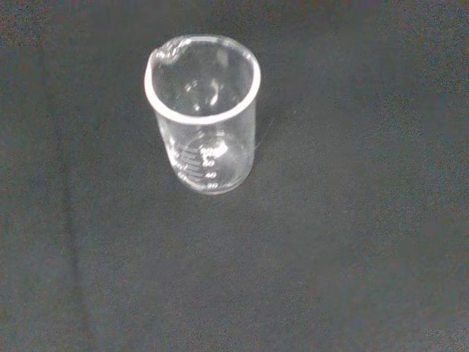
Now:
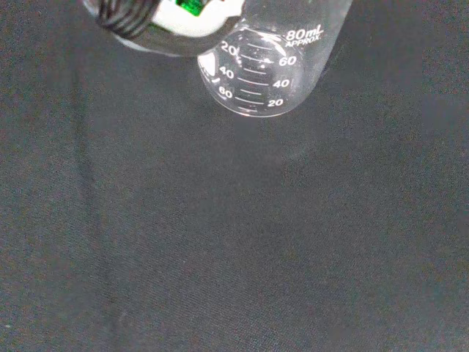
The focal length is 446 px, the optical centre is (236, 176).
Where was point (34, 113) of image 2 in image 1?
[38, 219]
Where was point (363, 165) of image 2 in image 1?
[293, 215]
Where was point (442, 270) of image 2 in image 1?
[370, 295]
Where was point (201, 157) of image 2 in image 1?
[159, 230]
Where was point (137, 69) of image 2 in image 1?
[110, 173]
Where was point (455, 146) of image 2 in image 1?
[378, 185]
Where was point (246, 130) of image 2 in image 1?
[194, 203]
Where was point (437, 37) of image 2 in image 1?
[358, 96]
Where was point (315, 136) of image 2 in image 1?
[251, 198]
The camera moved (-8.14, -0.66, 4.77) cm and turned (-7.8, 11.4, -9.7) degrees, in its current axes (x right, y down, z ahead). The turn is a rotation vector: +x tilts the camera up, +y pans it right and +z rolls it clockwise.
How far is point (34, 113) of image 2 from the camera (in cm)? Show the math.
In image 1: (38, 219)
Lens distortion: small
With the camera's turn undone = (38, 219) rotated by (7.8, -11.4, 9.7) degrees = (-80, 113)
Parallax in x = -80 − 34 = -114 px
Pixels from centre = -80 − 236 = -316 px
Depth = (focal length × move right − pixels from centre × move ahead) / parallax = (446 × (-8.14) − (-316) × 4.77) / (-114) = (-3630.44 − (-1507.32)) / (-114) = -2123.12 / (-114) = 18.6 cm
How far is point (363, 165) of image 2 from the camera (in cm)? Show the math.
In image 1: (293, 215)
Lens distortion: small
With the camera's turn undone = (293, 215) rotated by (7.8, -11.4, 9.7) degrees = (202, 156)
Parallax in x = 202 − 363 = -161 px
Pixels from centre = 202 − 236 = -34 px
Depth = (focal length × move right − pixels from centre × move ahead) / parallax = (446 × (-8.14) − (-34) × 4.77) / (-161) = (-3630.44 − (-162.18)) / (-161) = -3468.26 / (-161) = 21.5 cm
